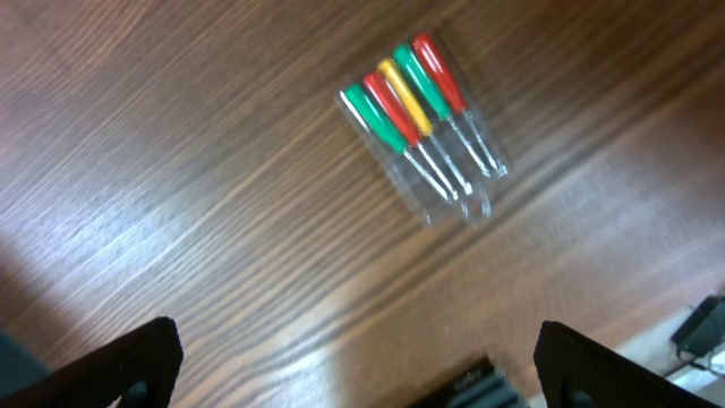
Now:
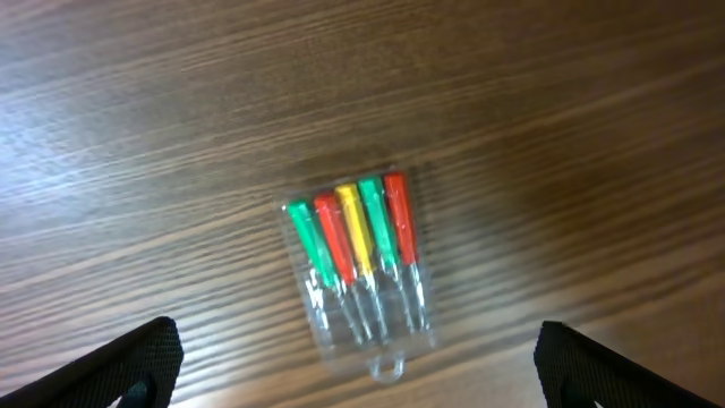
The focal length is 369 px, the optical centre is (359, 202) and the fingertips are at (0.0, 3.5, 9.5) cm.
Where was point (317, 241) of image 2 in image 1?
[380, 117]
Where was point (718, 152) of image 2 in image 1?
out of view
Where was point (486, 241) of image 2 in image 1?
[522, 70]
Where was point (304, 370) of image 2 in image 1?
[409, 241]
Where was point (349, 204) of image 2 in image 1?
[392, 75]
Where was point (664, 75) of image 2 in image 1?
out of view
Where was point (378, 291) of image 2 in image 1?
[445, 147]
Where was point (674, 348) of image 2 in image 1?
out of view
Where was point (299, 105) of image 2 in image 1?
[325, 17]
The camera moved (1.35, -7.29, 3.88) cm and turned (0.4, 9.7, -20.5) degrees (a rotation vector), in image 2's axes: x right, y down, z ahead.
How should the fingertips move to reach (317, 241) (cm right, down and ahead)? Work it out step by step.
Same point in image 1: (380, 117)
Lens distortion: small
Corrected for the turn = (380, 117) rotated by (-0.4, -9.7, 20.5) degrees = (347, 121)
Shift in y = 121 - 241 = -120 px
Pixels from centre = 121 - 202 = -81 px
Depth = (focal length * move down - pixels from centre * move ahead) / shift = (369 * (-7.29) - (-81) * 3.88) / (-120) = (-2690.01 - (-314.28)) / (-120) = -2375.73 / (-120) = 19.8 cm
Right of the camera = (x - centre x) * depth / focal length = (317 - 359) * 19.8 / 369 = -2.3 cm
Down from the camera = (y - centre y) * depth / focal length = (241 - 202) * 19.8 / 369 = 2.1 cm
Offset = (right, down, depth) - fingertips = (-2.3, 2.1, 19.8) - (0.0, 3.5, 9.5) = (-2.3, -1.4, 10.3) cm
Between the fingers? no
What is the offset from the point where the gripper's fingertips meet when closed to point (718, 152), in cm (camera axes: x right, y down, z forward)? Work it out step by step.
Same point in image 1: out of view, so can't triangulate
Depth ≈ 21.3 cm
Right of the camera ≈ 21.0 cm
Down from the camera ≈ -2.9 cm
Offset = (right, down, depth) - fingertips = (21.0, -2.9, 21.3) - (0.0, 3.5, 9.5) = (21.0, -6.4, 11.8) cm
Between the fingers? no
